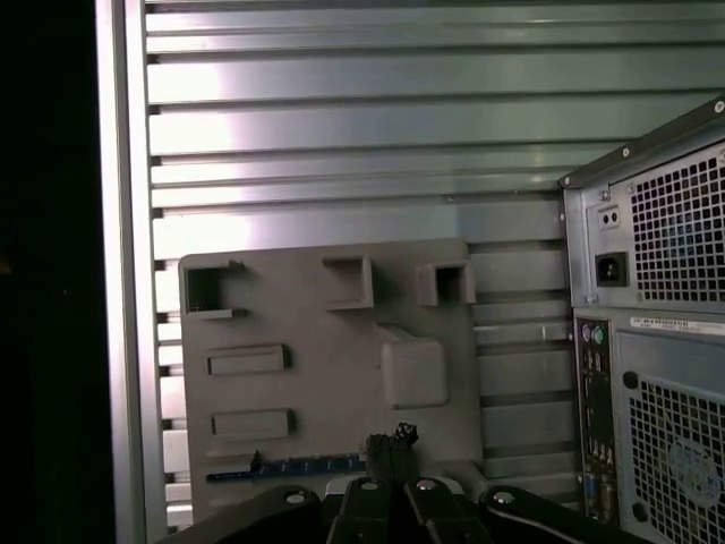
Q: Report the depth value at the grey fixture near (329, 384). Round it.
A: 13 inches.
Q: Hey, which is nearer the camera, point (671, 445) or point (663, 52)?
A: Point (671, 445).
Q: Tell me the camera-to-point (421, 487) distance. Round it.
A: 5 inches.
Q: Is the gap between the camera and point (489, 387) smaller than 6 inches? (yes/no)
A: No.
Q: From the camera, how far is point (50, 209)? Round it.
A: 44 inches.
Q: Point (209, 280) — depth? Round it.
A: 13 inches.
